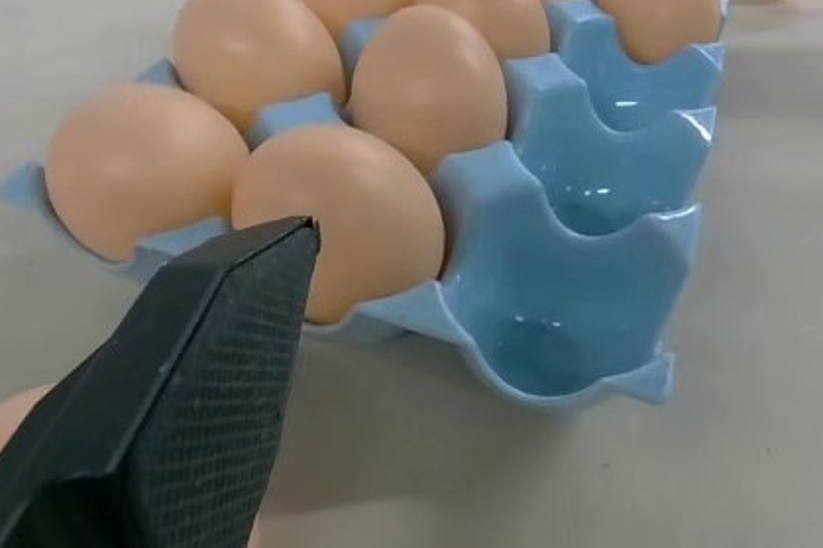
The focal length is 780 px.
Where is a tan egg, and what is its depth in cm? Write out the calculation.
Location: (142, 162)
Edges: (52, 202), (231, 126)
Span in the image = sqrt((231 - 52)**2 + (202 - 126)**2) = 194 px
Physical span ~ 3.8 cm
Distance = focal length * physical span / span in the image = 780 * 3.8 / 194 = 15.3 cm
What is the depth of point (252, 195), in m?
0.152
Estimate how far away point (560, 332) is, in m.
0.172
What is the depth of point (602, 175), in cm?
21.1
